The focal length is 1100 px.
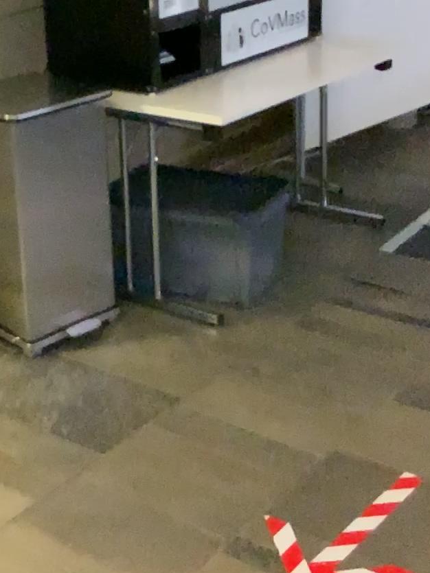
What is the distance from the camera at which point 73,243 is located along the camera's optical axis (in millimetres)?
3435

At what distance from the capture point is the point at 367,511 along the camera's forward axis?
8.56 ft

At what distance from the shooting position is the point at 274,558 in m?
2.46

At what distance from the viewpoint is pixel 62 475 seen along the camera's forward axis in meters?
2.75

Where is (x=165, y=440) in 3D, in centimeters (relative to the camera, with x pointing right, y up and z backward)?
(-13, -40, -290)

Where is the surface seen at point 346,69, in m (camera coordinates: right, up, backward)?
(0.45, 0.74, -3.78)

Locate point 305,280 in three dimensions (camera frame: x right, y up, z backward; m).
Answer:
(0.31, 0.02, -3.85)

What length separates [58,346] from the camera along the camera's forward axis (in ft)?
11.0

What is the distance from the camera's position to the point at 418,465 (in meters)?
2.78

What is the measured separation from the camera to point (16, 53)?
3961 mm

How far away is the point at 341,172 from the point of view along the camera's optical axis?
4.86 meters

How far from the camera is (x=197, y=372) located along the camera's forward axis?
10.6 ft
